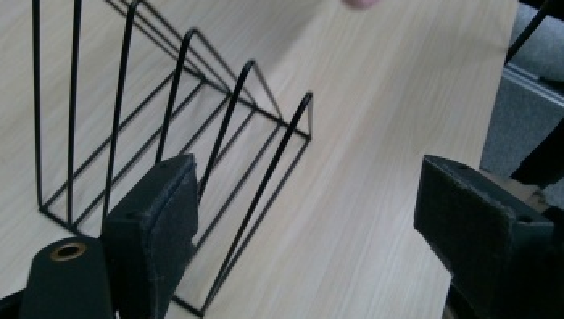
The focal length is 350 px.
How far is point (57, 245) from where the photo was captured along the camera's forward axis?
0.066 metres

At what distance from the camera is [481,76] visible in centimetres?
43.8

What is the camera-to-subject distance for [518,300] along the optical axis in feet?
0.235

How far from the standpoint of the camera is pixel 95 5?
39.6 centimetres

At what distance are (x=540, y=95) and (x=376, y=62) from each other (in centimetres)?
119.6

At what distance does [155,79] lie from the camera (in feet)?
1.194

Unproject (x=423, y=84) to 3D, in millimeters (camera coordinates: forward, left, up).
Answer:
(417, -168, 89)

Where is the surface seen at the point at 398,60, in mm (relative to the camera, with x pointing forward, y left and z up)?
(429, -143, 122)

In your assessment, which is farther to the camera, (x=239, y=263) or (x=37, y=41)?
(x=239, y=263)

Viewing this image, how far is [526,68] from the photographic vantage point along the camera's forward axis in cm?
133.2

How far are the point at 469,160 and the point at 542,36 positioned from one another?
145.0 centimetres

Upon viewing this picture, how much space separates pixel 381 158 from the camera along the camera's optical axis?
36.4cm

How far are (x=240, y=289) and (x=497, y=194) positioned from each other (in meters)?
0.246

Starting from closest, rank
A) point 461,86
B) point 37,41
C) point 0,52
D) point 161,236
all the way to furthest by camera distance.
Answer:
point 161,236 < point 37,41 < point 0,52 < point 461,86

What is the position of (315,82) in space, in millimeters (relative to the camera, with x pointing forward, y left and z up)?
(394, -37, 86)

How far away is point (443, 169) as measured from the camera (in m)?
0.090

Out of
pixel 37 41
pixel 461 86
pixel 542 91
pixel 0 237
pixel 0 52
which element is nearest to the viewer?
pixel 37 41

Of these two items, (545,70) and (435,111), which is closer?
(435,111)

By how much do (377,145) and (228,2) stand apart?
0.254 metres

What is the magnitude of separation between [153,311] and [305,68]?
360 mm

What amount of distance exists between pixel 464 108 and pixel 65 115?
1.413 ft

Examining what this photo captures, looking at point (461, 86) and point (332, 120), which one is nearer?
point (332, 120)

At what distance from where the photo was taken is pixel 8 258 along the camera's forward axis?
26.9cm
